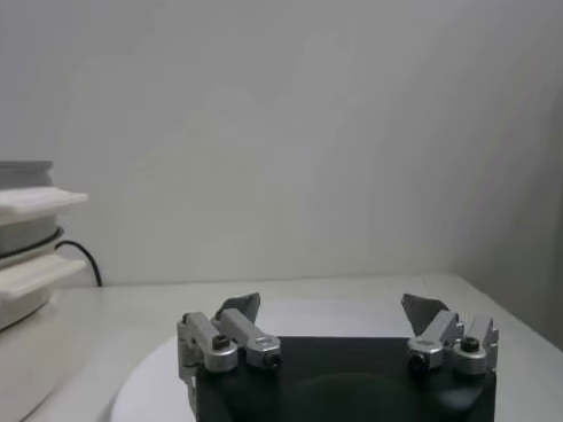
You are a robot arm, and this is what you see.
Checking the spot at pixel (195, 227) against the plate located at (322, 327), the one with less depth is the plate located at (322, 327).
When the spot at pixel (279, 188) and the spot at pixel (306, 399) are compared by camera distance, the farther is the spot at pixel (279, 188).
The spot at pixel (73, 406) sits 357 millimetres from the camera.
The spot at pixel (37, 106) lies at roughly 643 millimetres from the camera.
